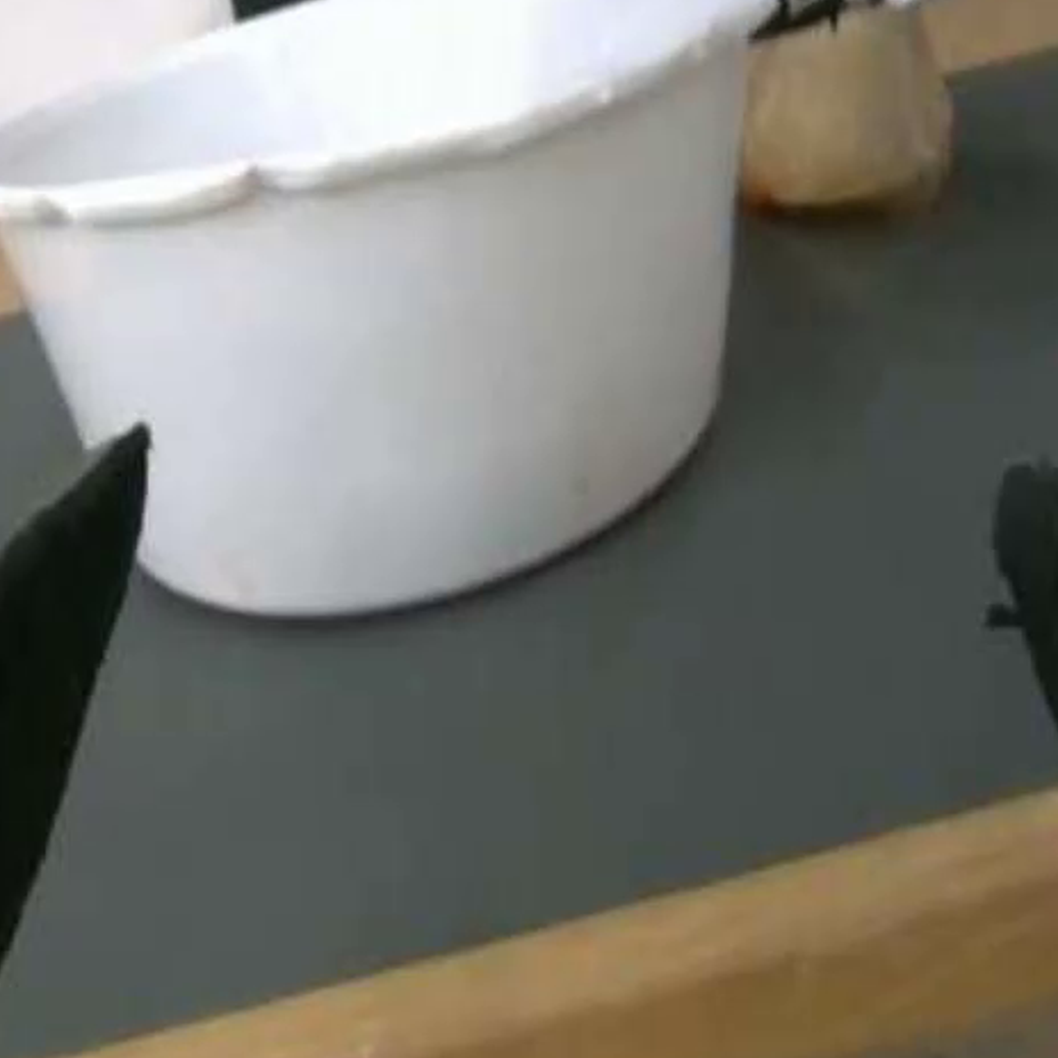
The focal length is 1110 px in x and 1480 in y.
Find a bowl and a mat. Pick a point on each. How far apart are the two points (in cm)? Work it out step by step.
Bowl: at (391, 318), depth: about 23.2 cm
Mat: at (986, 409), depth: about 29.3 cm
Gap in the image plane: about 15.4 cm
Depth gap = 29.3 - 23.2 = 6.1 cm
Total distance = sqrt(gap in the image plane^2 + depth gap^2) = sqrt(15.4^2 + 6.1^2) = 16.6 cm
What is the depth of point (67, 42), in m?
0.761
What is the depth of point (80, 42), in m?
0.763
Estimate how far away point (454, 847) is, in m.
0.211
